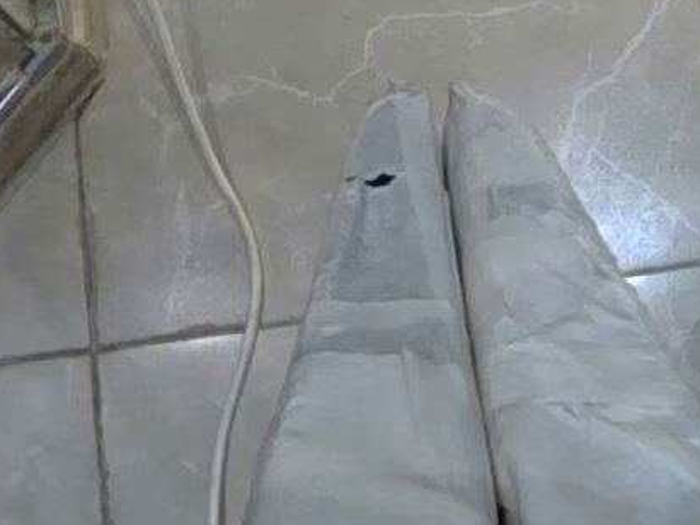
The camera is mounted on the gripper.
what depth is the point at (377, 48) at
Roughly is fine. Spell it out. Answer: six hundred fifty millimetres
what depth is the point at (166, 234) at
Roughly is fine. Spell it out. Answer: six hundred twenty-nine millimetres
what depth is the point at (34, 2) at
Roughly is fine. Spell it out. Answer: six hundred sixteen millimetres
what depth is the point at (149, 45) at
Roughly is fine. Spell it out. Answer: six hundred fifty-seven millimetres
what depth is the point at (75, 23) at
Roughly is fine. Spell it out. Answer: six hundred twenty-one millimetres
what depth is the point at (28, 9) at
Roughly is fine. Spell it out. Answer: six hundred five millimetres
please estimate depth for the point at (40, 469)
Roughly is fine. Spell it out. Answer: five hundred ninety-five millimetres
